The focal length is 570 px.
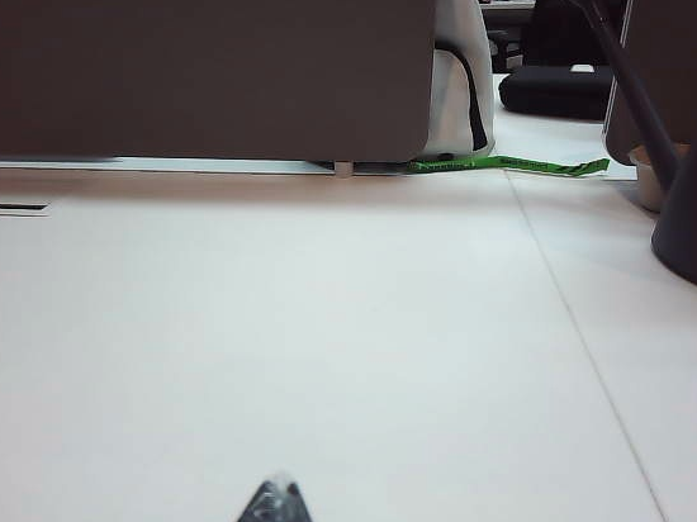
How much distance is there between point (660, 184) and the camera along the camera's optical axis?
55.5 centimetres

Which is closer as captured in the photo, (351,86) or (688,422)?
(688,422)

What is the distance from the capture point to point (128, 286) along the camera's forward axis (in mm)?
475

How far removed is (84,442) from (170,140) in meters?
0.461

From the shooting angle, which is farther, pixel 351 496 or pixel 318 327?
pixel 318 327

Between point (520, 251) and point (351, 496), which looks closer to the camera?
point (351, 496)

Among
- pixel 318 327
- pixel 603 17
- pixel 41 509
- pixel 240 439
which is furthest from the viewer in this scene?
pixel 603 17

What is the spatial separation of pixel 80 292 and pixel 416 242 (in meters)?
0.297

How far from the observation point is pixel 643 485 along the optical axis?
0.295m

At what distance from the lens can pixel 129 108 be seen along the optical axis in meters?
0.686

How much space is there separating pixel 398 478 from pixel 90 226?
433 millimetres

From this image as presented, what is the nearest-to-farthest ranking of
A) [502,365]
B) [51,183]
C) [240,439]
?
[240,439], [502,365], [51,183]

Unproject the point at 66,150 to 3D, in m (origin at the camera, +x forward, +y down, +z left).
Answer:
(0.720, -0.140, 0.356)

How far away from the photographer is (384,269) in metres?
0.499

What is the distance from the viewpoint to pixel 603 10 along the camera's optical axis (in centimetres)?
58.4

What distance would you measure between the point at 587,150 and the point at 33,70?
710 millimetres

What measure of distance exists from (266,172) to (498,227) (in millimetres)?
305

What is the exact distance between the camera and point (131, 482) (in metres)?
0.296

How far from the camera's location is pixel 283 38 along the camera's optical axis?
0.633 metres

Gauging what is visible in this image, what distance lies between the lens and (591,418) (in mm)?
337

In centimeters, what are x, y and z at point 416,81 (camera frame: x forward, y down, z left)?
(64.6, -20.0, -7.5)

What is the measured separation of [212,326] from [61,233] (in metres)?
0.248

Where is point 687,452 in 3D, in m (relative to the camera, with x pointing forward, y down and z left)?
(0.315, 0.103, -0.181)
